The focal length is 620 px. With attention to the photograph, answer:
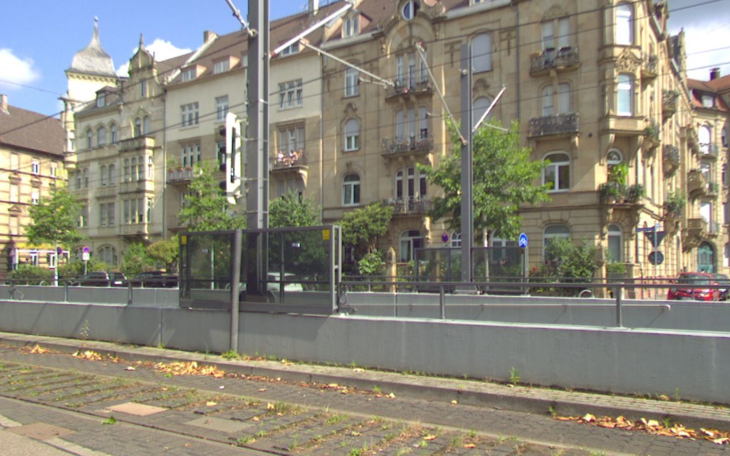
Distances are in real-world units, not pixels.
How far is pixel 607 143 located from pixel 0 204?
6590cm

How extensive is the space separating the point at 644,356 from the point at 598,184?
28033 mm

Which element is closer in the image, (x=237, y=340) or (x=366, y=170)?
(x=237, y=340)

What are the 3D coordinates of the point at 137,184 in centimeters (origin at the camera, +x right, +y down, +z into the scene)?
(-1907, -357, 5094)

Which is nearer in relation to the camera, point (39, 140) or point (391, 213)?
point (391, 213)

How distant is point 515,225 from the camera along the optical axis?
23.8m

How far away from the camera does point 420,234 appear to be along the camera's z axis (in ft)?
143

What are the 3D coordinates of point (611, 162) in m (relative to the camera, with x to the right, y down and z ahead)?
(12.83, -3.29, 32.96)

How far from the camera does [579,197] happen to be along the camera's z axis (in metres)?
32.8

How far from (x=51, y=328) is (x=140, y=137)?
43694 millimetres

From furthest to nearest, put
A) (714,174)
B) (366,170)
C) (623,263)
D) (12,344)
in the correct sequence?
(714,174) > (366,170) > (623,263) > (12,344)

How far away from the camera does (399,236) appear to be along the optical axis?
38478 millimetres

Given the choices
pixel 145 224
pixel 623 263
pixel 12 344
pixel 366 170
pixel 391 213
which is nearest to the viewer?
pixel 12 344

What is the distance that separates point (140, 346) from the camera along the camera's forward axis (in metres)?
10.2

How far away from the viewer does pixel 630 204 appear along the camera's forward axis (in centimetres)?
3230

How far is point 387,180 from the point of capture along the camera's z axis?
128ft

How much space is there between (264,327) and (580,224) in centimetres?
2703

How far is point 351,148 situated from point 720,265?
4126 centimetres

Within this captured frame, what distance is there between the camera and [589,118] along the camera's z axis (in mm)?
32730

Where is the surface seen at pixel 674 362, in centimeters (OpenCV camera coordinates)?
(294, 126, 598)

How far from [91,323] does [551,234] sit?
27.5m

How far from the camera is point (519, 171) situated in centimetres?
2386

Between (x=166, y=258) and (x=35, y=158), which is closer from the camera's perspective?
(x=166, y=258)
